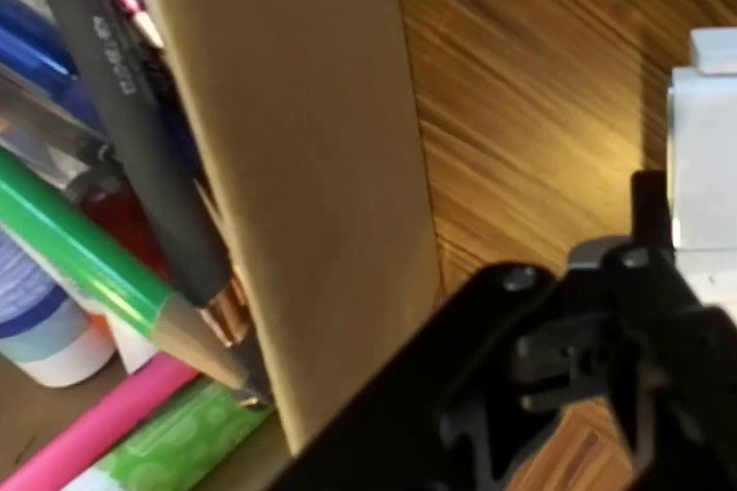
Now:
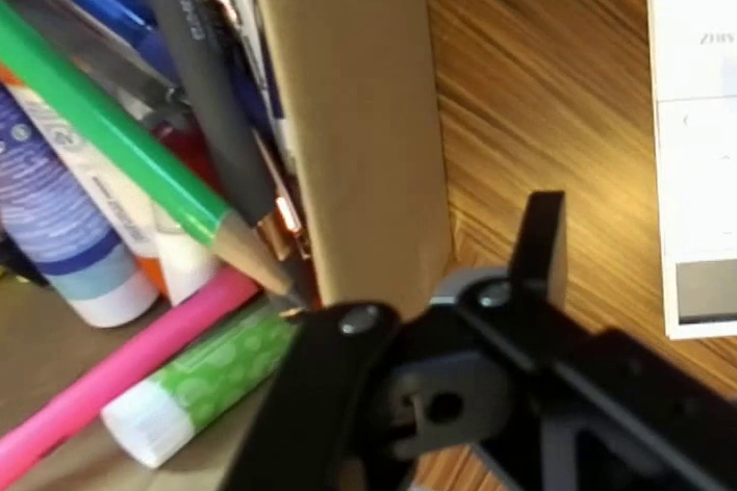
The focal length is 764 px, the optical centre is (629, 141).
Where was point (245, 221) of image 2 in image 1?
[190, 302]
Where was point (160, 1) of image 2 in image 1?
[82, 51]
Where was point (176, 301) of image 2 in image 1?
[130, 367]
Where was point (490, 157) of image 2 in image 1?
[481, 185]
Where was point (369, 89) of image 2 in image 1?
[332, 147]
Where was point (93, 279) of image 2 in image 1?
[38, 339]
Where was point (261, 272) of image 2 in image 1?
[210, 364]
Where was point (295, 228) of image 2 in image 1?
[255, 302]
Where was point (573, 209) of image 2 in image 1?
[571, 237]
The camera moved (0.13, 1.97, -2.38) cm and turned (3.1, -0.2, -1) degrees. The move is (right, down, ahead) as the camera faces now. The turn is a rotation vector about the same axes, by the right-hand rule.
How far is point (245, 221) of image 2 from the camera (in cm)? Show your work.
Same point in image 1: (190, 302)
Lens distortion: small
Without the rotation = (190, 302) rotated by (-3.1, 0.2, 1) degrees = (185, 338)
Disparity in y = 338 − 221 = 117 px
Pixels from centre = 338 − 141 = 197 px
Depth = (focal length × move down − pixels from centre × move ahead) ÷ disparity = (764 × 1.97 − 197 × (-2.38)) ÷ 117 = (1505.08 − (-468.86)) ÷ 117 = 1973.94 ÷ 117 = 16.9 cm
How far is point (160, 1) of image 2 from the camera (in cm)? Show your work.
Same point in image 1: (82, 51)
Lens distortion: small
Without the rotation = (82, 51) rotated by (-3.1, 0.2, 1) degrees = (90, 83)
Disparity in y = 83 − 1 = 82 px
Pixels from centre = 83 − 141 = -58 px
Depth = (focal length × move down − pixels from centre × move ahead) ÷ disparity = (764 × 1.97 − (-58) × (-2.38)) ÷ 82 = (1505.08 − 138.04) ÷ 82 = 1367.04 ÷ 82 = 16.7 cm
